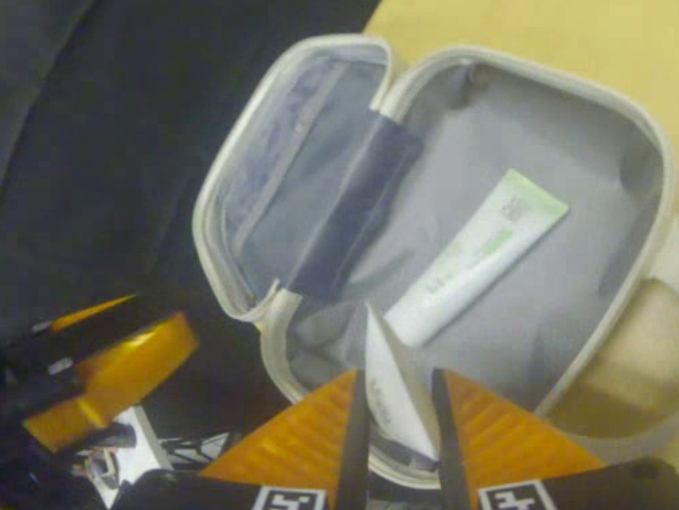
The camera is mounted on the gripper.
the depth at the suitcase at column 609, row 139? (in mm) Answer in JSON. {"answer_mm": 211}
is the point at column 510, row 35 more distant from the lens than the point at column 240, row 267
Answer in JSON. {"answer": false}
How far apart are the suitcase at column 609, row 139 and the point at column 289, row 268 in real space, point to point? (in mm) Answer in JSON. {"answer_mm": 240}
